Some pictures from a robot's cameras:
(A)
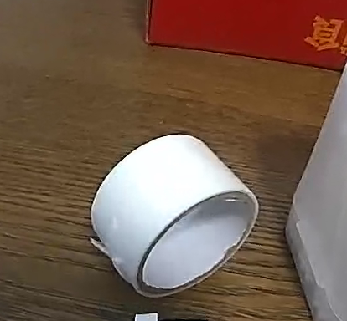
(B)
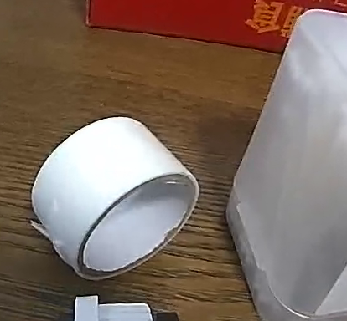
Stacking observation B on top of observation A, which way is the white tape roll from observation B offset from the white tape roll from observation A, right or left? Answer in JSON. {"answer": "left"}
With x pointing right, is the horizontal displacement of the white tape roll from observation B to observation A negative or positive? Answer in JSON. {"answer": "positive"}
